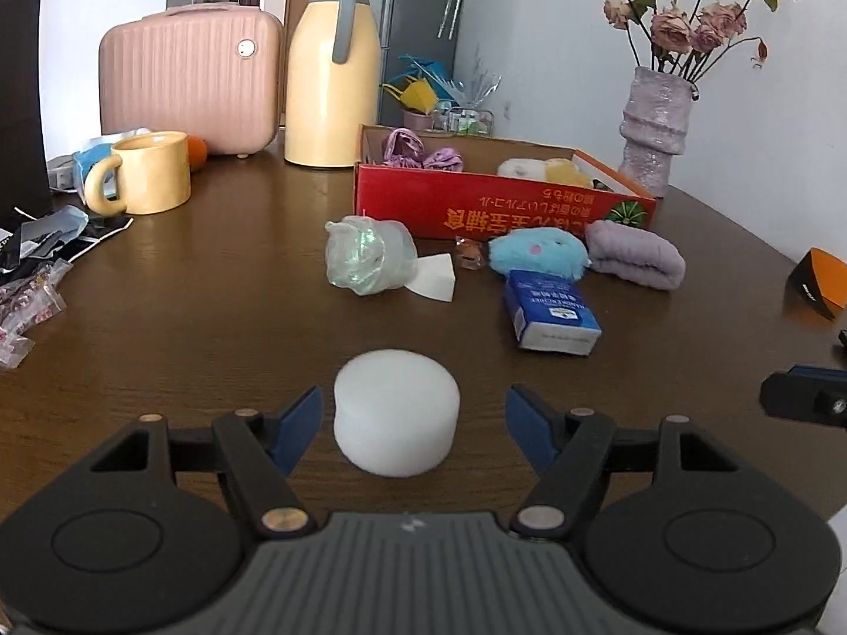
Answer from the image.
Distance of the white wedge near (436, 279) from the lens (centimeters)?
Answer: It's 32.1 cm away.
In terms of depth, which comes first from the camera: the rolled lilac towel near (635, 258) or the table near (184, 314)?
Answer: The closer one is the table.
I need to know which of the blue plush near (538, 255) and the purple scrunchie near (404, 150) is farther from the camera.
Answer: That's the purple scrunchie.
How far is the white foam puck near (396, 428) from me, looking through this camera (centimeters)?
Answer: It's about 17.4 cm away.
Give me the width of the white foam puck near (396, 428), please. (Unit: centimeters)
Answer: Around 5.4 cm, I'd say.
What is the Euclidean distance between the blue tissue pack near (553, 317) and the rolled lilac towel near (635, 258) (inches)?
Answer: About 6.4 in apart.
